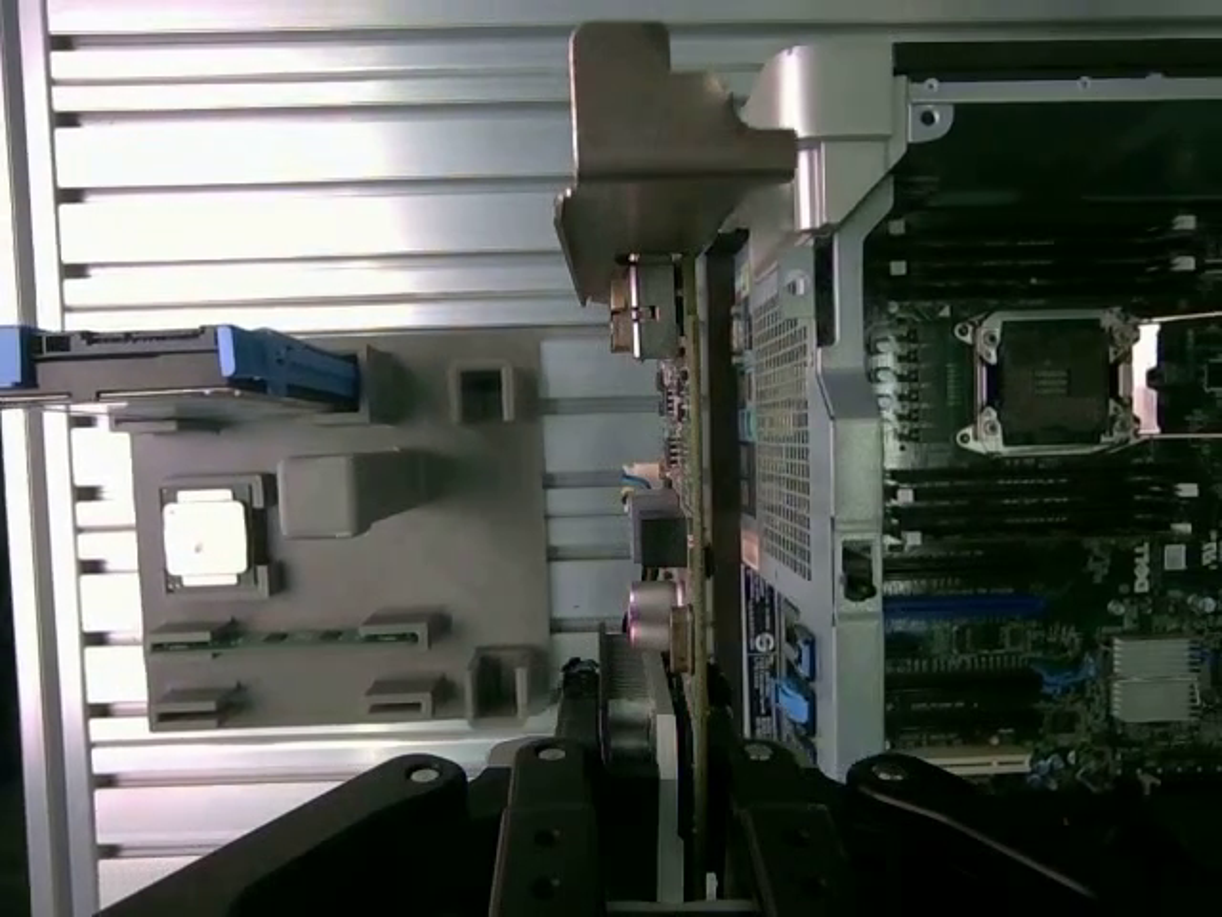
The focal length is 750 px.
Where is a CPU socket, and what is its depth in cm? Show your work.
Pixel: (1054, 371)
Endpoints: (975, 384), (1132, 381)
Size in pixels = √((1132 - 975)² + (384 - 381)²) = 157 px
Real size ≈ 8.2 cm
Depth = focal length × real size / size in pixels = 750 × 8.2 / 157 = 39.2 cm
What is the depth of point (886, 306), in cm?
38.6
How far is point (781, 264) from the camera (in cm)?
25.4
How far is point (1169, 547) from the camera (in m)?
0.395
